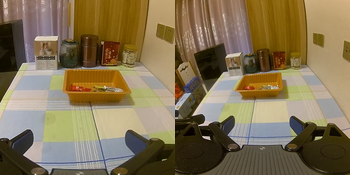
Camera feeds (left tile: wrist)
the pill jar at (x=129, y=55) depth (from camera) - 85.4 cm.
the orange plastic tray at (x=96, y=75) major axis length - 27.7 cm.
